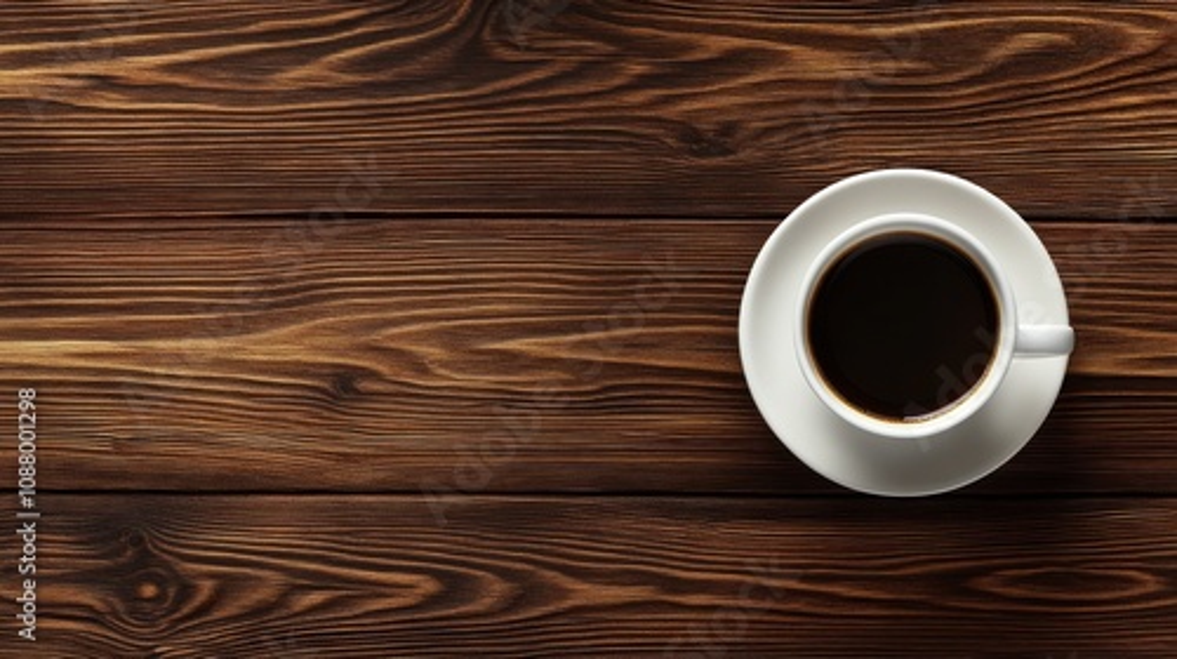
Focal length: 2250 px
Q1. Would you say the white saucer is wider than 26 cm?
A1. No

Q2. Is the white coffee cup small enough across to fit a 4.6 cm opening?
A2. No

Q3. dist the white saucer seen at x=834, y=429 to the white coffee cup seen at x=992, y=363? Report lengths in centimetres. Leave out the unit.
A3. 8.0

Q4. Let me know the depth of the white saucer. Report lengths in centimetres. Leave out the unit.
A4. 102.8

